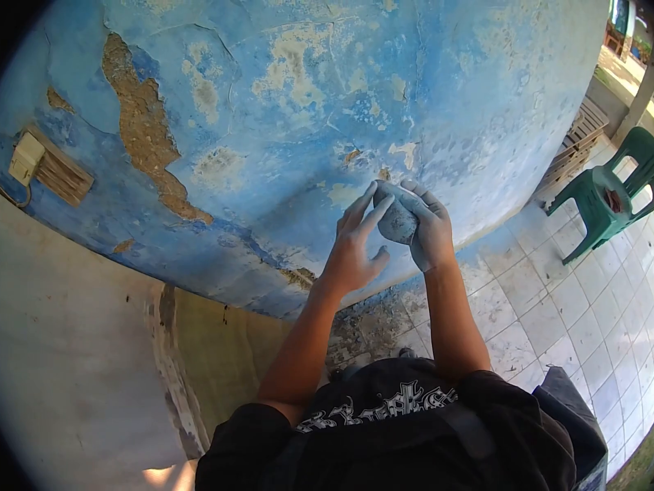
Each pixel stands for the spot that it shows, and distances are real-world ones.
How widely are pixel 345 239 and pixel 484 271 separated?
1.351 m

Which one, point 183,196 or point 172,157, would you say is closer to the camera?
point 172,157

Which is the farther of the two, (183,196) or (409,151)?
(409,151)

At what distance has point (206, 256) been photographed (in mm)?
587

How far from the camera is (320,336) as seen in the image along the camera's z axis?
377 millimetres

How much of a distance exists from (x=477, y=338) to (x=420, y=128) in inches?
17.45

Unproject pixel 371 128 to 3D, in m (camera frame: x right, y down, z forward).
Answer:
(0.083, -0.232, 0.452)

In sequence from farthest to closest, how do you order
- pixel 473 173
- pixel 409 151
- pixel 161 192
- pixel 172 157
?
pixel 473 173
pixel 409 151
pixel 161 192
pixel 172 157

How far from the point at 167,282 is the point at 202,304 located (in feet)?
0.566

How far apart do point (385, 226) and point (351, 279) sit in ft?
0.335

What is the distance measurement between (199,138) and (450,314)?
488 mm

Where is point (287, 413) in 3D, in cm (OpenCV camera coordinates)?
(-6.1, 23.8, 29.8)

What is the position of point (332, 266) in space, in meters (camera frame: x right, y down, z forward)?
(0.008, 0.033, 0.402)

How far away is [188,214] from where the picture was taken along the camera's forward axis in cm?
45.6

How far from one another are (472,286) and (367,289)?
65.8 cm

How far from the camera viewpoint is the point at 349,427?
0.232 meters

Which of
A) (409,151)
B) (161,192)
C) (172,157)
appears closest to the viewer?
(172,157)

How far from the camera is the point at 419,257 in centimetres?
38.1

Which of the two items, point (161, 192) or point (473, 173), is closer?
point (161, 192)

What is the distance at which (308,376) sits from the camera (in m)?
0.350

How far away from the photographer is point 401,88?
38.4 cm

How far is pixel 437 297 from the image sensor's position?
1.194 feet

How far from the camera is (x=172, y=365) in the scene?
1.658 ft
